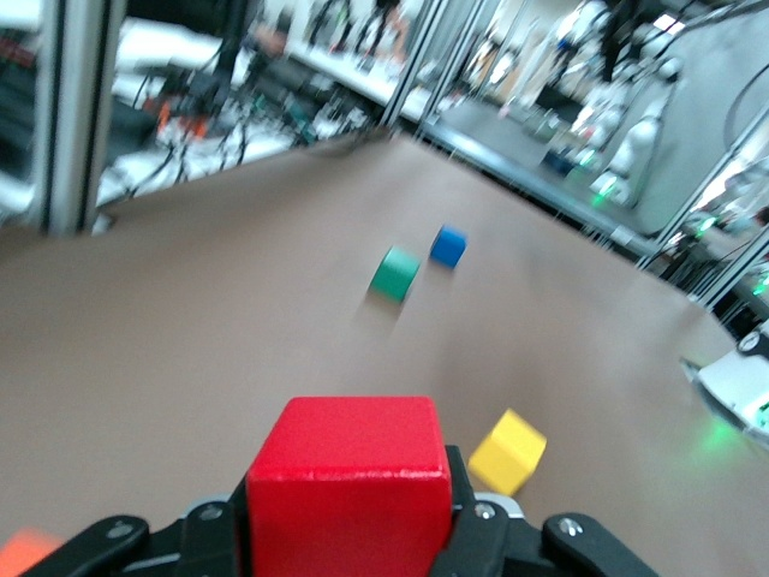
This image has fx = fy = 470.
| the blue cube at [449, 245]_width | 5 cm. |
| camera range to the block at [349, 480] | 11 cm. |
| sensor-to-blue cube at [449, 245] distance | 82 cm. |
